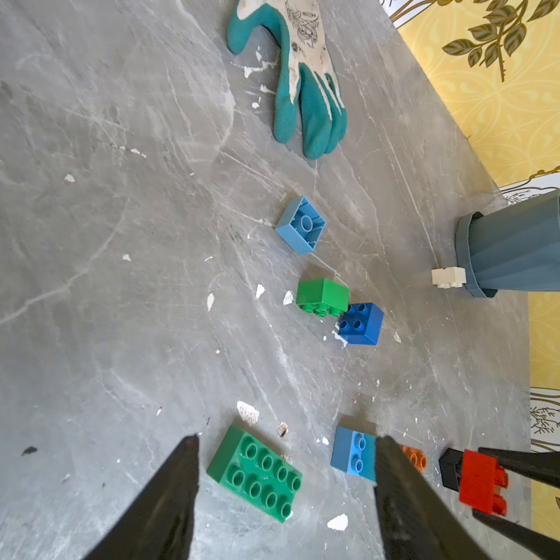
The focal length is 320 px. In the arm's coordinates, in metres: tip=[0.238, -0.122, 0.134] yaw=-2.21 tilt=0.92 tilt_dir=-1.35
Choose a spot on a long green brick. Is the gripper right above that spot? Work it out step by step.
Long green brick: at (254, 474)
Where the gripper would land: (147, 395)
Error right in the image ≈ 0.066 m
Error up in the image ≈ -0.050 m
Image right, in the arm's axes = (cos(yaw), sin(yaw)) = (cos(-2.21), sin(-2.21)) = (-0.597, -0.803)
Image up, in the arm's axes = (-sin(yaw), cos(yaw)) = (0.803, -0.597)
Move = error right · image right + error up · image up = 0.066 · (-0.597, -0.803) + (-0.050) · (0.803, -0.597) = (-0.080, -0.023) m
Goal = tip + move = (0.238, -0.122) + (-0.080, -0.023) = (0.158, -0.145) m
Length of the move = √((-0.080)² + (-0.023)²) = 0.083 m
Lined up (within 0.02 m)? 0.083 ≥ 0.02, so no
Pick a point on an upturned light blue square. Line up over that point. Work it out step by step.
Upturned light blue square: at (301, 224)
Where the gripper would land: (147, 395)
Error right in the image ≈ 0.106 m
Error up in the image ≈ 0.117 m
Image right, in the arm's axes = (cos(yaw), sin(yaw)) = (cos(-2.21), sin(-2.21)) = (-0.597, -0.803)
Image up, in the arm's axes = (-sin(yaw), cos(yaw)) = (0.803, -0.597)
Move = error right · image right + error up · image up = 0.106 · (-0.597, -0.803) + 0.117 · (0.803, -0.597) = (0.031, -0.155) m
Goal = tip + move = (0.238, -0.122) + (0.031, -0.155) = (0.269, -0.277) m
Length of the move = √(0.031² + (-0.155)²) = 0.158 m
Already lined up (within 0.02 m)? 0.158 ≥ 0.02, so no
